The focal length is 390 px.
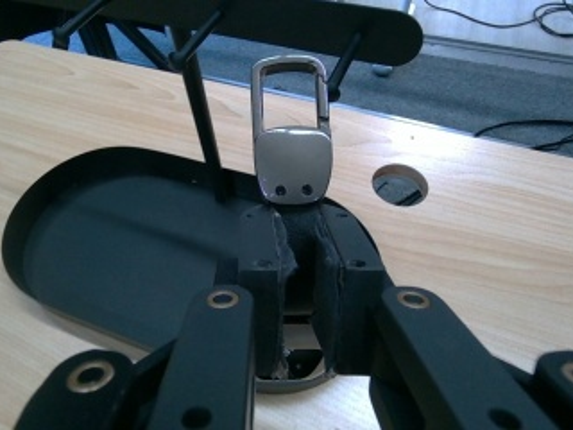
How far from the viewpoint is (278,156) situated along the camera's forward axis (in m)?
0.114

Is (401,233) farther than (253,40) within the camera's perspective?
Yes

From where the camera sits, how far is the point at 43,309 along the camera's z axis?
11.22 inches

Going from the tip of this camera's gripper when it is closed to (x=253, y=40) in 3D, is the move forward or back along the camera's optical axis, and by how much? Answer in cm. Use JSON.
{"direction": "forward", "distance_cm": 7.7}

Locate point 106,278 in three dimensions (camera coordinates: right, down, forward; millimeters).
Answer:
(-142, 50, 299)

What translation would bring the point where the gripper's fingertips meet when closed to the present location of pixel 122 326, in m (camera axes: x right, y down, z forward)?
(-0.120, 0.075, 0.162)

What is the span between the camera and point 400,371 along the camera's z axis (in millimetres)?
69

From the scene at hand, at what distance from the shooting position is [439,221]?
0.338m

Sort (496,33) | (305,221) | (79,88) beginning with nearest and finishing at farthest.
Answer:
(305,221) → (79,88) → (496,33)

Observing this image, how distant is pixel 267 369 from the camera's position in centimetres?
8.1

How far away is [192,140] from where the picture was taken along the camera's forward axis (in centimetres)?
39.4

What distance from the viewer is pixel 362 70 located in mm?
1573

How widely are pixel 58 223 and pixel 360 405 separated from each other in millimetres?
284

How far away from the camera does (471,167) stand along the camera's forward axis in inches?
14.75

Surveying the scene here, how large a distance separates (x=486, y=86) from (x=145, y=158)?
1537 mm

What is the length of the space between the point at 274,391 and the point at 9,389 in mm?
181

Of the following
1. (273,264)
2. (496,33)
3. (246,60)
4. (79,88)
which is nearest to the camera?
(273,264)

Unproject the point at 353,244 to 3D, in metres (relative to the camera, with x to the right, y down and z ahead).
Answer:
(0.015, 0.007, 0.089)

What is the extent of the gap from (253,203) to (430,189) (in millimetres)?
160

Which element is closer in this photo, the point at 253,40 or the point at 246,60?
the point at 253,40

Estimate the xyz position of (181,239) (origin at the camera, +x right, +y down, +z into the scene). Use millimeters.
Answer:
(-88, 20, 320)

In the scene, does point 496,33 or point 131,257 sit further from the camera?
point 496,33

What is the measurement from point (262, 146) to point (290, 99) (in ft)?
1.107

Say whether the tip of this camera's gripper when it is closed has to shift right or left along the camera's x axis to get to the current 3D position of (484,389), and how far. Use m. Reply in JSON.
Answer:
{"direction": "right", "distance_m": 0.025}

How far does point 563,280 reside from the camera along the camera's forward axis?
1.012ft

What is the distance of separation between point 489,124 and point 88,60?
134.5cm

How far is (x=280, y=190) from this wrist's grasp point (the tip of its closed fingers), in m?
0.016
